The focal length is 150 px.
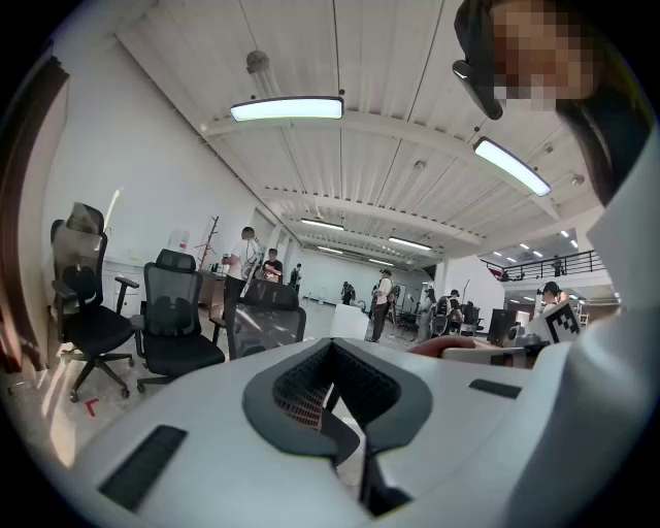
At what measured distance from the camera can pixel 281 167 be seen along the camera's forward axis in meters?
2.590

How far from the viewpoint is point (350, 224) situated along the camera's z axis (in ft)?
14.708

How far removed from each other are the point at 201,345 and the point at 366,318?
126.59 inches

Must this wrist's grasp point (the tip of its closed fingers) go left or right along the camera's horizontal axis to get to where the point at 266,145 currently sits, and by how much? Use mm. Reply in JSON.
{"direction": "left", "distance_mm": 1015}

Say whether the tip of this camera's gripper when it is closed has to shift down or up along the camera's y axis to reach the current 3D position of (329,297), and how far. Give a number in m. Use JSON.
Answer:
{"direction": "down", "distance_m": 1.072}

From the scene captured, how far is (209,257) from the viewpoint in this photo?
256.9 centimetres

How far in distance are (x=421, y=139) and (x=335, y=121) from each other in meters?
0.949

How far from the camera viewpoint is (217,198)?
241.2 centimetres

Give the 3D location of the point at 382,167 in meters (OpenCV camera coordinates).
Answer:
(0.796, -1.459, 2.086)

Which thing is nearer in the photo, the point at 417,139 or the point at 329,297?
the point at 417,139

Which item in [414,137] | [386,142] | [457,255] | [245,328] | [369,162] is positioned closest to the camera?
[245,328]

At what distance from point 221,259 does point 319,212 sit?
8.254 ft

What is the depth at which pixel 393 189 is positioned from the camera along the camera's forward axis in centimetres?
251.4

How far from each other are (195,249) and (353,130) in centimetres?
300.1

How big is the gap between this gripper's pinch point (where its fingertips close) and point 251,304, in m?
0.892

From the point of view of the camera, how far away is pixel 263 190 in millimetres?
3465

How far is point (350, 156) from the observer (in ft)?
6.655

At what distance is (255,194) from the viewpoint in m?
3.506

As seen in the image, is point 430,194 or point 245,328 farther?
point 430,194

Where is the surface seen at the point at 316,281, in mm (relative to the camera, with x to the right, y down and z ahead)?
(-455, 590, 5227)

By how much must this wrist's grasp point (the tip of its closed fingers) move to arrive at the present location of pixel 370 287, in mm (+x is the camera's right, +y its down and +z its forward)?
(1369, 739, 4983)

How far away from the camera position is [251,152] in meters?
2.226

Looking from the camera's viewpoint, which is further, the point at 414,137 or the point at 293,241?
the point at 293,241

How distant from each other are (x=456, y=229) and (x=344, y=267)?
11.249 feet

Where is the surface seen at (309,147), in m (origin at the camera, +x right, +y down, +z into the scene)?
(-0.292, -1.726, 2.007)

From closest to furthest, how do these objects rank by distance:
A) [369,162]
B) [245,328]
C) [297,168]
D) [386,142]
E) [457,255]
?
1. [245,328]
2. [386,142]
3. [369,162]
4. [297,168]
5. [457,255]

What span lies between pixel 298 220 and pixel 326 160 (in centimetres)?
276.3
